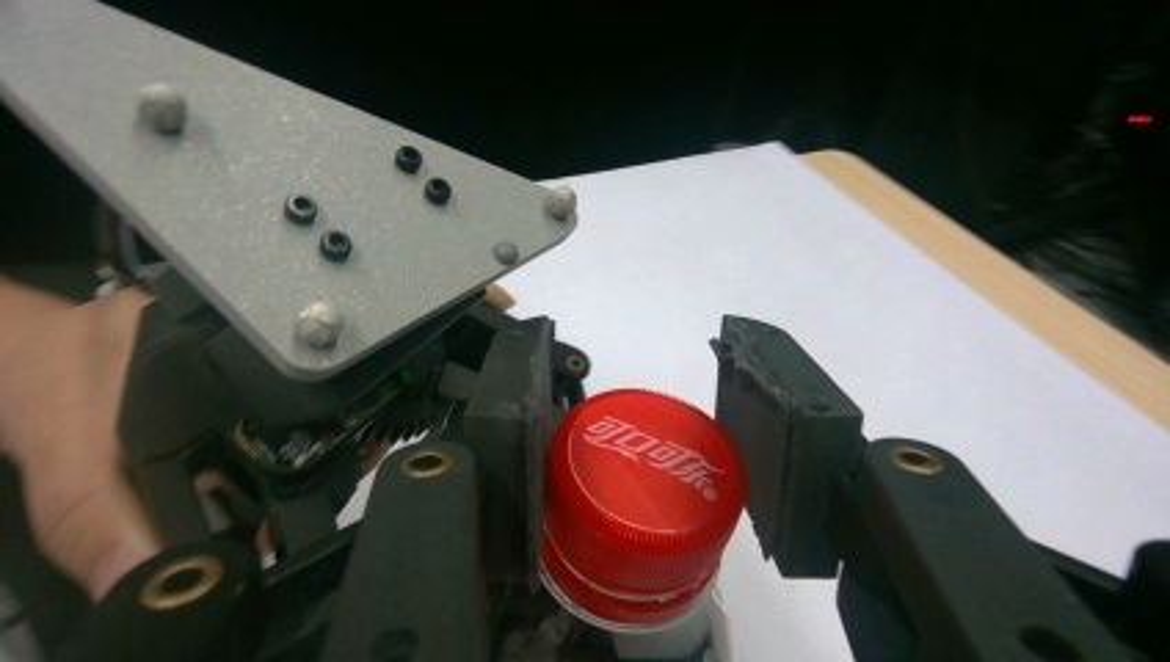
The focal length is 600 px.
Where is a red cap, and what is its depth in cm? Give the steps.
Pixel: (644, 492)
Edges: (636, 626), (651, 392)
Apparent span = sqrt((651 - 636)^2 + (626 - 392)^2) = 234 px
Actual span ≈ 3.5 cm
Distance from the camera = focal length * actual span / apparent span = 600 * 3.5 / 234 = 9.0 cm
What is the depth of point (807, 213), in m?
0.510
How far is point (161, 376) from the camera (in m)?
0.121
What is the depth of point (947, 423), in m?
0.352
